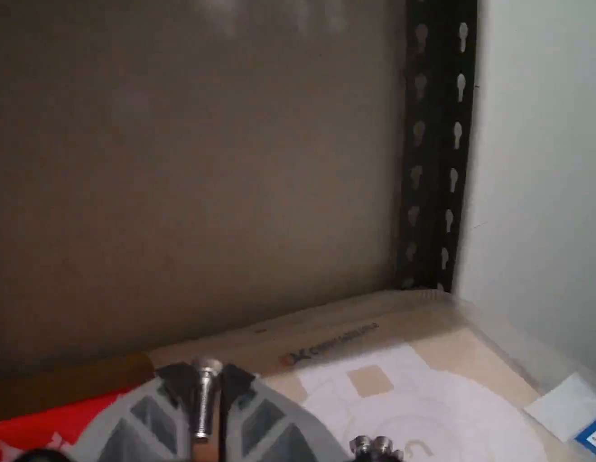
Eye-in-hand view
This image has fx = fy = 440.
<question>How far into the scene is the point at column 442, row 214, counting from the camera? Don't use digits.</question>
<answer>forty-one centimetres</answer>
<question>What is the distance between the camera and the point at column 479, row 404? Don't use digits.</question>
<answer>twenty-six centimetres</answer>
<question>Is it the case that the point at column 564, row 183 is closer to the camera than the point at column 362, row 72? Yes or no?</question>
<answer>no</answer>
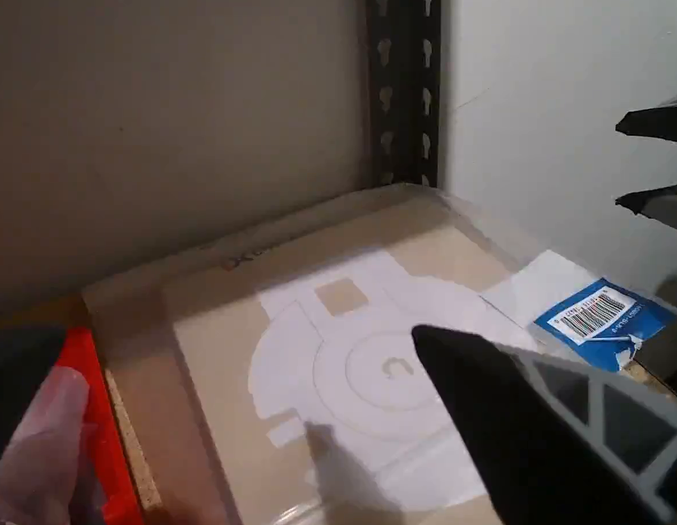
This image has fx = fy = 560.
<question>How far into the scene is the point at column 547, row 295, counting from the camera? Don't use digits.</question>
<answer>thirty centimetres</answer>
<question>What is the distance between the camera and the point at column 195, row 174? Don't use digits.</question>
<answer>forty centimetres</answer>
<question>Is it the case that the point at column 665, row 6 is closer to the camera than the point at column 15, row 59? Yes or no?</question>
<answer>no</answer>
